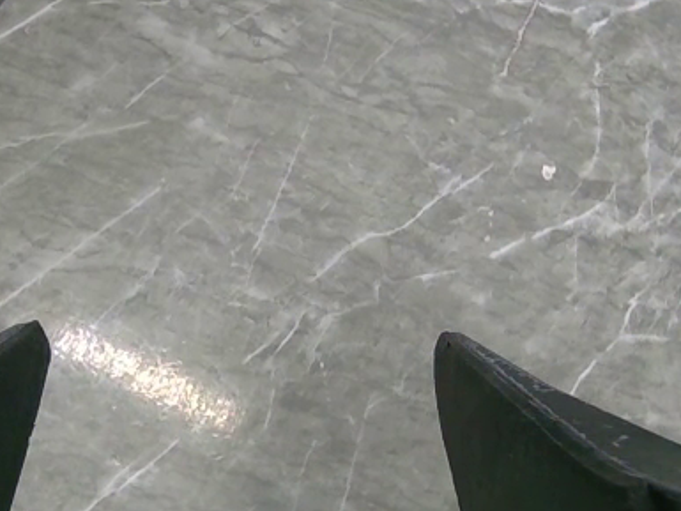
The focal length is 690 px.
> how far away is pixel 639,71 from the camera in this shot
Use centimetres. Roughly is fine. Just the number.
46
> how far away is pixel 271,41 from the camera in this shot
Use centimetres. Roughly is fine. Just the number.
41
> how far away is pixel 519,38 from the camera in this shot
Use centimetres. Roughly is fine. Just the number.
45
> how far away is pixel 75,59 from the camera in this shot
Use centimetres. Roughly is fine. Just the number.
37
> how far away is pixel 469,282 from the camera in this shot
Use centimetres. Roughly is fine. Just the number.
39
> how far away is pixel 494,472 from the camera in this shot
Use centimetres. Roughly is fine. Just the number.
11
